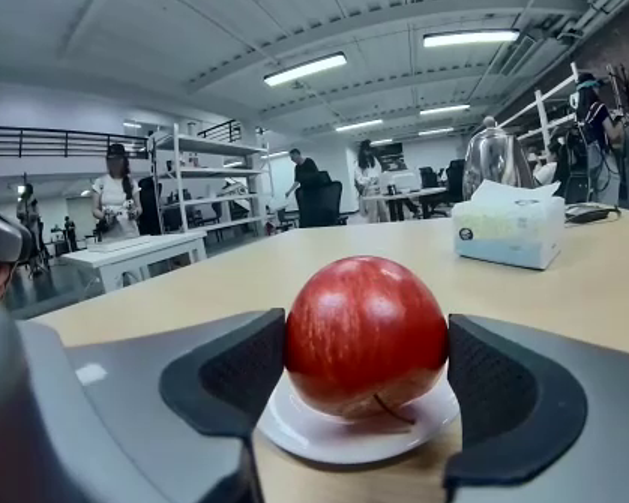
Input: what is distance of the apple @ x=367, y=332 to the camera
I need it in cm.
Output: Estimated at 7.2 cm.
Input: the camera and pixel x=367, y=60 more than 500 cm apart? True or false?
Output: False
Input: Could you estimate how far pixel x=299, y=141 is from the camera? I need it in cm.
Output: It's 471.8 cm away.
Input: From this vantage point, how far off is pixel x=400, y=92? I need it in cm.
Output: Estimated at 341.8 cm.
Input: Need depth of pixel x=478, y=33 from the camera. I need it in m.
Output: 1.275 m.
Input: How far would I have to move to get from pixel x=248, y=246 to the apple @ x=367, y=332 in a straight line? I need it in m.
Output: That's roughly 0.620 m.
